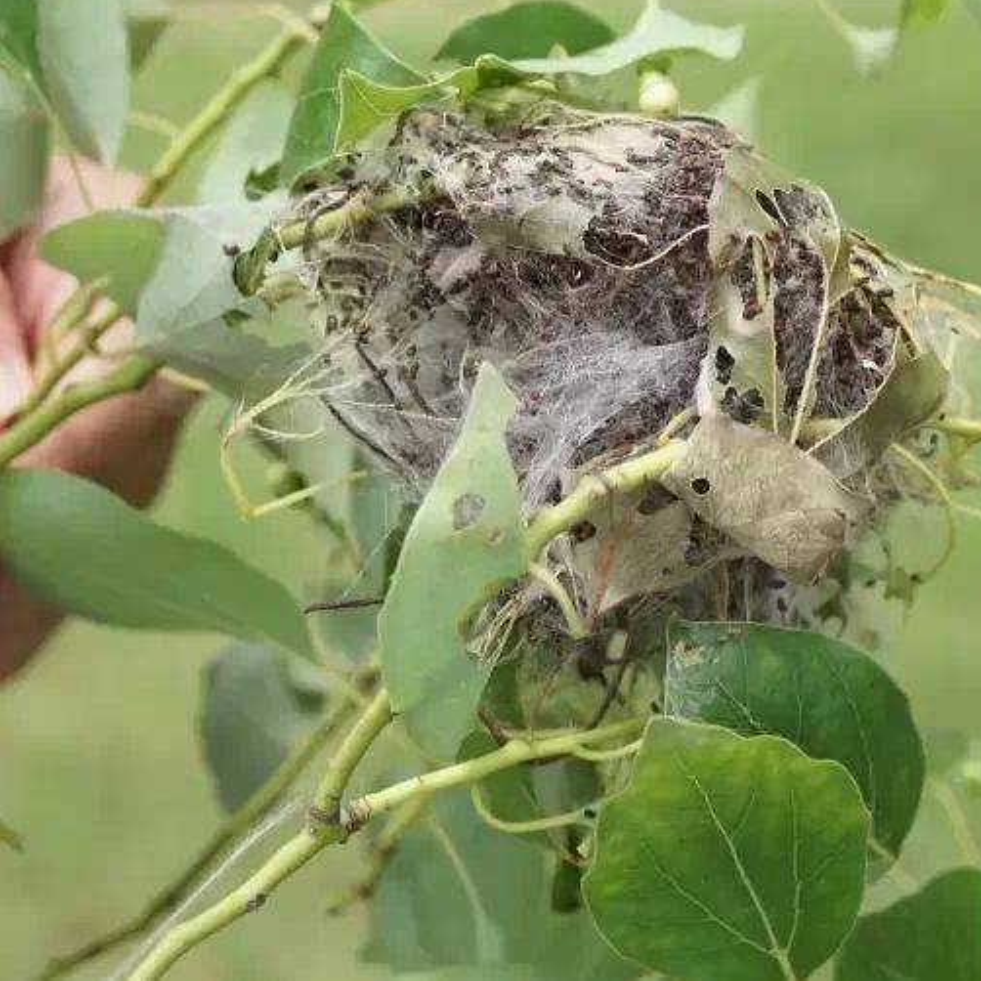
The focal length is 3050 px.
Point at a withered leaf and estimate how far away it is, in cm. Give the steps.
Position in the image: (765, 495)
Endpoints: (688, 448), (843, 544)
Size in the image = sqrt((843 - 688)^2 + (544 - 448)^2) = 182 px
Actual size: about 2.8 cm
Depth = focal length * actual size / size in the image = 3050 * 2.8 / 182 = 46.9 cm
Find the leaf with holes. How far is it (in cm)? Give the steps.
Position in the image: (454, 571)
Endpoints: (419, 743), (497, 372)
Size in the image = sqrt((497 - 419)^2 + (743 - 372)^2) = 379 px
Actual size: about 5.6 cm
Depth = focal length * actual size / size in the image = 3050 * 5.6 / 379 = 45.1 cm
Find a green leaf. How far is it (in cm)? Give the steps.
Position in the image: (501, 71)
Endpoints: (341, 110), (739, 28)
Size in the image = sqrt((739 - 341)^2 + (110 - 28)^2) = 406 px
Actual size: about 6.7 cm
Depth = focal length * actual size / size in the image = 3050 * 6.7 / 406 = 50.3 cm
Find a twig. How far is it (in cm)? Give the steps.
Position in the image: (352, 825)
Endpoints: (129, 974), (641, 720)
Size in the image = sqrt((641 - 129)^2 + (974 - 720)^2) = 572 px
Actual size: about 8.9 cm
Depth = focal length * actual size / size in the image = 3050 * 8.9 / 572 = 47.5 cm
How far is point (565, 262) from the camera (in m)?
0.510
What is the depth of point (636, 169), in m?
0.513
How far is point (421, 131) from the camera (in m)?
0.519
